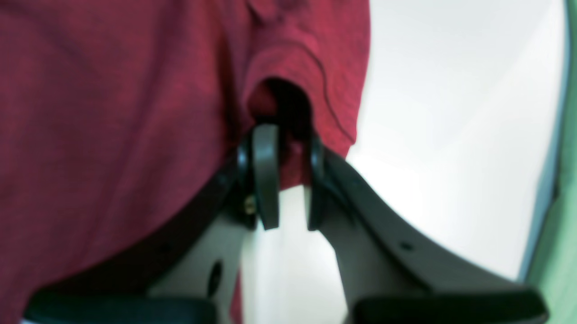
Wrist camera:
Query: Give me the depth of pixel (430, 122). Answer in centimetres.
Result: 14.6 cm
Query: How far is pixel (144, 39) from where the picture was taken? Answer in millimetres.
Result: 113 mm
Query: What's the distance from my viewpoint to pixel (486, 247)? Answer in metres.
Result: 0.158 m
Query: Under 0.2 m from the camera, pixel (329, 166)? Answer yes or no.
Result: Yes
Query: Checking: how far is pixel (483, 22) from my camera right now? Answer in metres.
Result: 0.151 m
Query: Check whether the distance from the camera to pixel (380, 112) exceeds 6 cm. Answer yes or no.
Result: Yes
